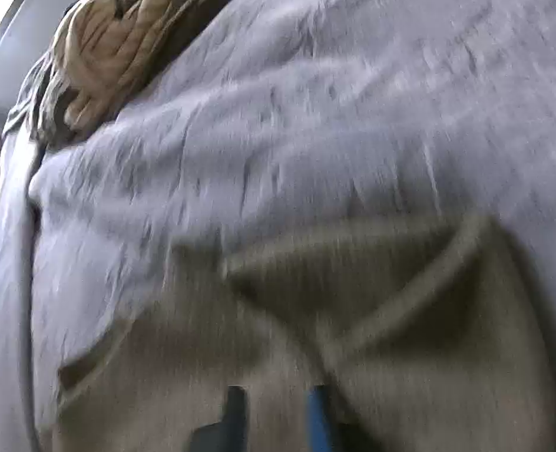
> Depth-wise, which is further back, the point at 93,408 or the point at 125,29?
The point at 125,29.
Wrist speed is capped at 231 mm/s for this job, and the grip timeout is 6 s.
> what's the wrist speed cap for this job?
The wrist speed is capped at 231 mm/s.
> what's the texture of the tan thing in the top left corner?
Chunky, braided-looking knit
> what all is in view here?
A brownish garment and a chunky tan knitted or braided item on a wrinkled greyish-purple cloth, with dark gripper tips at the bottom edge.
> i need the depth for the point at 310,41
7.8 inches.
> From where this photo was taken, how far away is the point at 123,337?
8.6 inches.
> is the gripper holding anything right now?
Nothing visible between the tips
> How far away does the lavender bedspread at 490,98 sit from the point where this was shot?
4.7 inches.
